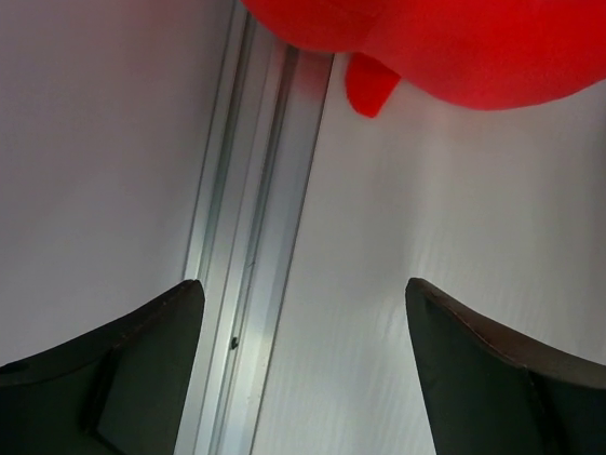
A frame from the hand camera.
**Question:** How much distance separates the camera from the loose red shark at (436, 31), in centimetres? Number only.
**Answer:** 18.0

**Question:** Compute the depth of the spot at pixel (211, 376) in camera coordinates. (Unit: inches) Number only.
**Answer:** 10.8

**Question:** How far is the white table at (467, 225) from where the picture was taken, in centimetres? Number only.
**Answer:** 24.2

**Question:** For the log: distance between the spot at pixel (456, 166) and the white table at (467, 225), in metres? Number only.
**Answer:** 0.034

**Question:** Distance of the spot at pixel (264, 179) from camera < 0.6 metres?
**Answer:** yes

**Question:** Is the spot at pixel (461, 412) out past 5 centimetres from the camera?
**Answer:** yes

